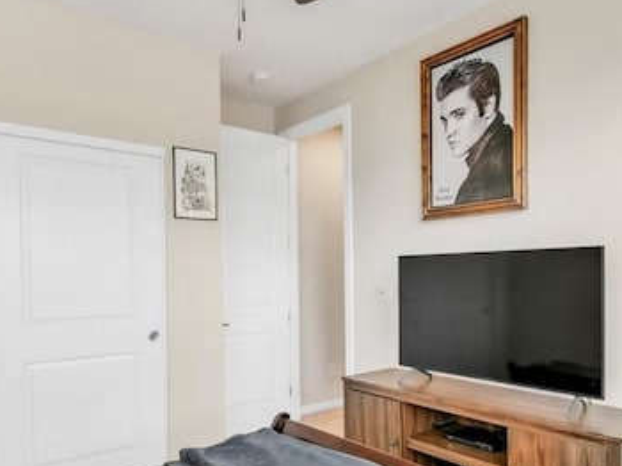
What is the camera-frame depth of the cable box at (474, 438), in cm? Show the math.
Opposite edges: (444, 435), (506, 441)
Actual span parallel to the image plane ≈ 31.4 cm
Span in pixels = √((506 - 444)² + (441 - 435)²) = 62 px
Focal length ≈ 510 px
Depth = focal length · actual span / span in pixels = 510 · 31.4 / 62 = 258.3 cm
